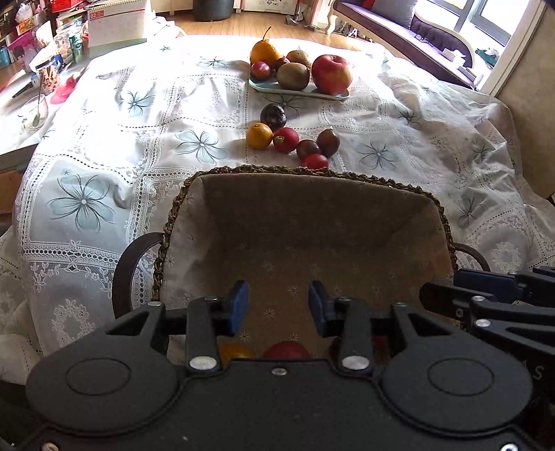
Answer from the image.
Q1. the depth at pixel column 188, row 88?
(A) 196 mm
(B) 391 mm
(C) 99 mm
A1. (B)

Q2. Estimate the distance between the camera and pixel column 176, row 24.
(A) 1734 mm
(B) 1031 mm
(C) 613 mm
A2. (A)

Q3. Relative to the camera, is pixel column 331, row 398 nearer than pixel column 62, row 281?
(A) Yes
(B) No
A3. (A)

